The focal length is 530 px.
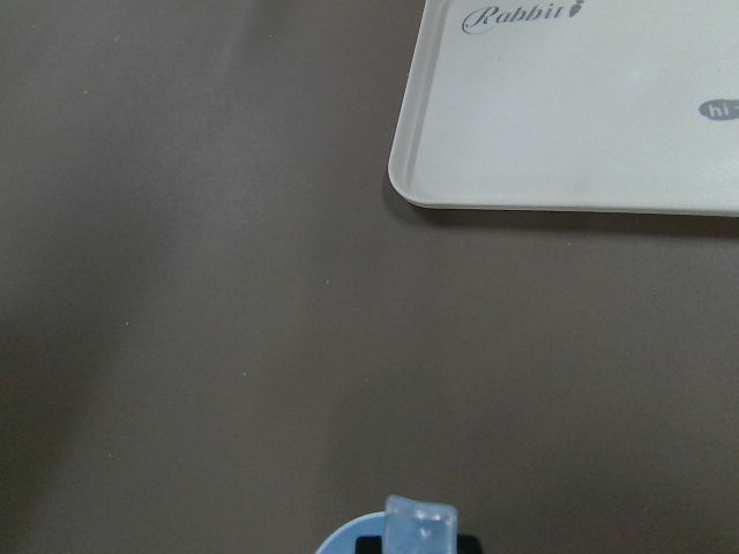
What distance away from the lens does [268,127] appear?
43.2cm

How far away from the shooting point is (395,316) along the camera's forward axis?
12.99 inches

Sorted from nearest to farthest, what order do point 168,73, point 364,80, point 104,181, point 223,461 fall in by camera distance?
1. point 223,461
2. point 364,80
3. point 104,181
4. point 168,73

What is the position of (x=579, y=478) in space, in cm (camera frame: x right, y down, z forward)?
(10.3, 10.1, 26.5)

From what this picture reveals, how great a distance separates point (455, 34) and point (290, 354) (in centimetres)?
27.4

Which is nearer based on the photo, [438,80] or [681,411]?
[681,411]

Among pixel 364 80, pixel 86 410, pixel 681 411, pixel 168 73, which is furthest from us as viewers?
pixel 168 73

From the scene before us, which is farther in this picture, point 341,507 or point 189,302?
point 189,302

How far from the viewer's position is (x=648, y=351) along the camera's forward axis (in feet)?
0.917

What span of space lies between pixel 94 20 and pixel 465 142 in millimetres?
467

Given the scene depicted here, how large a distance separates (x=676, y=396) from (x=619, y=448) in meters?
0.039

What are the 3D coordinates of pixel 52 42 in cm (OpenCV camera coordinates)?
(-35.3, -25.9, 59.0)

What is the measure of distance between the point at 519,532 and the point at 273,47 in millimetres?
421

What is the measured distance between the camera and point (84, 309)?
40.8 centimetres

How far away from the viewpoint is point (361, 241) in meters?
0.360

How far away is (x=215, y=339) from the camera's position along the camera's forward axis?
14.26 inches

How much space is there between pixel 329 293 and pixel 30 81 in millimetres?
458

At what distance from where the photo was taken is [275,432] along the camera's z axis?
0.322 m

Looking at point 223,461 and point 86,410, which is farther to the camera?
point 86,410

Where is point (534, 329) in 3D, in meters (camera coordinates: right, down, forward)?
(0.092, 0.031, 0.302)

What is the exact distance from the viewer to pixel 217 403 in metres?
0.341

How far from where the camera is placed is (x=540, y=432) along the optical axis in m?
0.279

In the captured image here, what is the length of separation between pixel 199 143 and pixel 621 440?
37.8 cm
